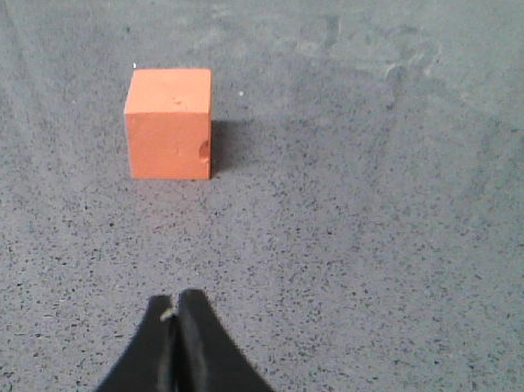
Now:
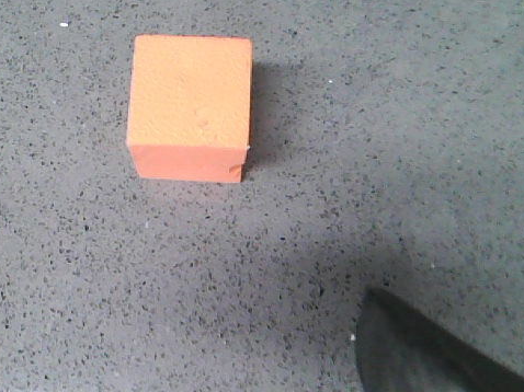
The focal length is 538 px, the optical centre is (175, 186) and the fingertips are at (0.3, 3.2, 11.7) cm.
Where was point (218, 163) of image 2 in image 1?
[190, 143]
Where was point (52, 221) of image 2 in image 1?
[58, 204]
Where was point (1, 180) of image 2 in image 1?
[22, 182]
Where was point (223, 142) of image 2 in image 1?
[191, 110]
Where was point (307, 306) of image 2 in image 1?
[266, 248]
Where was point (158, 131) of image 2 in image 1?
[146, 106]
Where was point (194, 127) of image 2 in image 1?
[171, 104]
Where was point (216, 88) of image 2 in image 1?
[187, 87]
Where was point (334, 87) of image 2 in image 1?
[277, 130]
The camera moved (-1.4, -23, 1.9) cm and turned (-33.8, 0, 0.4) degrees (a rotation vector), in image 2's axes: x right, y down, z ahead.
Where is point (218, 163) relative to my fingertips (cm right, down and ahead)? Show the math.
Same point in image 1: (190, 143)
Lens distortion: small
With the camera's turn undone = (190, 143) rotated by (33.8, 0, -0.4) degrees = (192, -240)
Parallax in y = -240 − 163 = -403 px
Pixels from centre = -240 − 186 = -426 px
Depth = (focal length × move down − pixels from centre × move ahead) / parallax = (538 × (-23) − (-426) × 1.9) / (-403) = (-12374 − (-809.4)) / (-403) = -11564.6 / (-403) = 28.7 cm
Right of the camera = (x − centre x) × depth / focal length = (218 − 175) × 28.7 / 538 = 2.3 cm
Down from the camera = (y − centre y) × depth / focal length = (163 − 186) × 28.7 / 538 = -1.2 cm
From the fingertips = (right, down, depth) − fingertips = (2.3, -1.2, 28.7) − (0.3, 3.2, 11.7) = (2.0, -4.4, 17.0) cm
If I closed now, would that point be between the fingertips? no
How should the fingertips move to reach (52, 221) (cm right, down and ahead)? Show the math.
Same point in image 1: (58, 204)
Lens distortion: small
With the camera's turn undone = (58, 204) rotated by (33.8, 0, -0.4) degrees = (36, -148)
Parallax in y = -148 − 221 = -369 px
Pixels from centre = -148 − 186 = -334 px
Depth = (focal length × move down − pixels from centre × move ahead) / parallax = (538 × (-23) − (-334) × 1.9) / (-369) = (-12374 − (-634.6)) / (-369) = -11739.4 / (-369) = 31.8 cm
Right of the camera = (x − centre x) × depth / focal length = (52 − 175) × 31.8 / 538 = -7.3 cm
Down from the camera = (y − centre y) × depth / focal length = (221 − 186) × 31.8 / 538 = 2.1 cm
From the fingertips = (right, down, depth) − fingertips = (-7.3, 2.1, 31.8) − (0.3, 3.2, 11.7) = (-7.6, -1.1, 20.1) cm
If I closed now, would that point be between the fingertips? no
